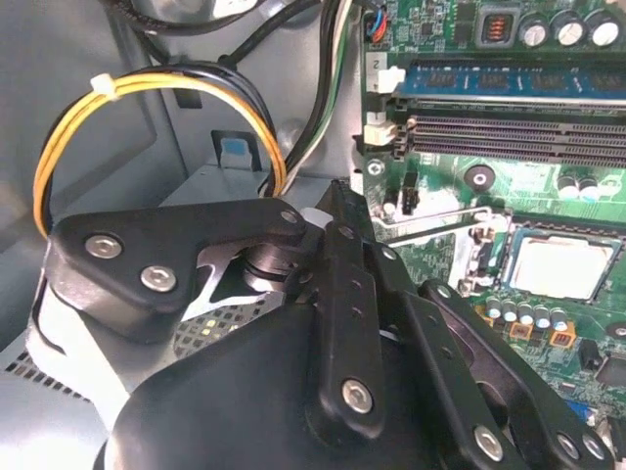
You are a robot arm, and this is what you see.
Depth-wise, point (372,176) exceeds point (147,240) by 9.9 cm.
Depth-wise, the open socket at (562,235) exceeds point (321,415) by 9.8 cm.
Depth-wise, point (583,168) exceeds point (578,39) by 3.1 cm.
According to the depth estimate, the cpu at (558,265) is 16.5 cm from the camera.
